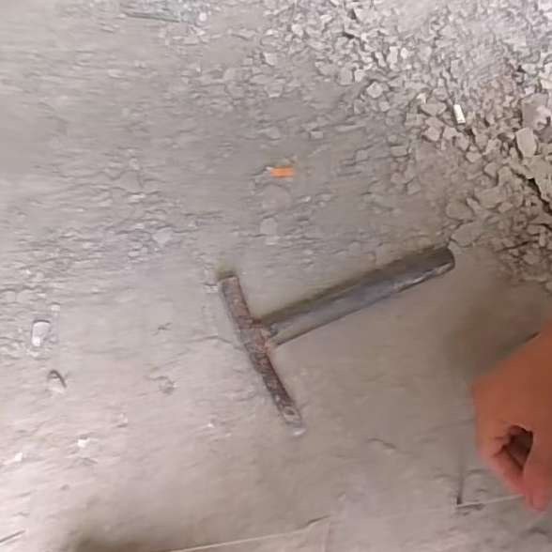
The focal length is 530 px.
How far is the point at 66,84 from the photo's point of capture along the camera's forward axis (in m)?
0.67

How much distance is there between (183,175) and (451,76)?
373mm

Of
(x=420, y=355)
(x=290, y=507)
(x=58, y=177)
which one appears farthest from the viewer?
(x=58, y=177)

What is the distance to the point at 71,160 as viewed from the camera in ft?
2.04

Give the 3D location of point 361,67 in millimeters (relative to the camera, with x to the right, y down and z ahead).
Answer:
(113, -274, 700)

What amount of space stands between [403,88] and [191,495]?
21.05 inches

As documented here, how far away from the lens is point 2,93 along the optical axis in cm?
66.8

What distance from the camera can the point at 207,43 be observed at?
0.72 m

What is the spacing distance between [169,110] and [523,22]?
0.51 m

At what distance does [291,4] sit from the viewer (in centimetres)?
74.9

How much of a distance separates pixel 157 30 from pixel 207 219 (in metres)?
0.31

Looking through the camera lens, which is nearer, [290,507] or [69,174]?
[290,507]

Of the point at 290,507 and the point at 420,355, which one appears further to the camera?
the point at 420,355

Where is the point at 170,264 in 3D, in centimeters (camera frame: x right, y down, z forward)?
(-11.2, -1.2, 56.7)

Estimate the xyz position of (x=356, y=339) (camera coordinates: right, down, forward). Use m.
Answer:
(0.081, 0.064, 0.536)

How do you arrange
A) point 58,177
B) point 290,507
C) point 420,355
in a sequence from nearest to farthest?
point 290,507 → point 420,355 → point 58,177

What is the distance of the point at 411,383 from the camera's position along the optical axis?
516 mm

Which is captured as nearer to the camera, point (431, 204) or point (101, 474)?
point (101, 474)

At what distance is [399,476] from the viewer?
477 millimetres

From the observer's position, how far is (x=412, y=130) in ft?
2.15

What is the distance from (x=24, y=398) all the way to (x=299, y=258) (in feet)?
0.99

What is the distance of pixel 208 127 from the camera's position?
0.65 meters

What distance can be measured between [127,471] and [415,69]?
0.59 meters
